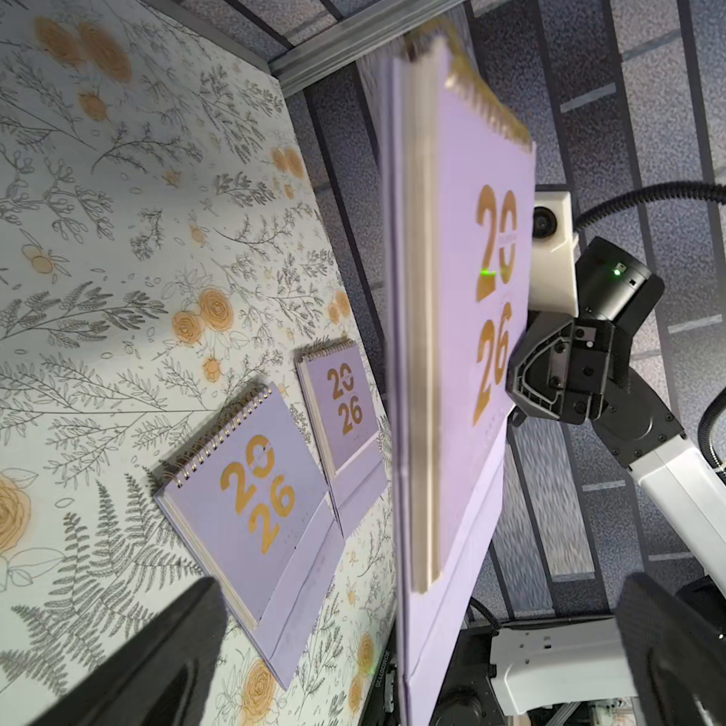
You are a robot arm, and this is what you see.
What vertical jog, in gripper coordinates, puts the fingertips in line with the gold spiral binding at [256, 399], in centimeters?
12.0 cm down
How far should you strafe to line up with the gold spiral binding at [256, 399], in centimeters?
15.5 cm left
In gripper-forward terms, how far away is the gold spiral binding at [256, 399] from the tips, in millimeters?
Approximately 272 mm
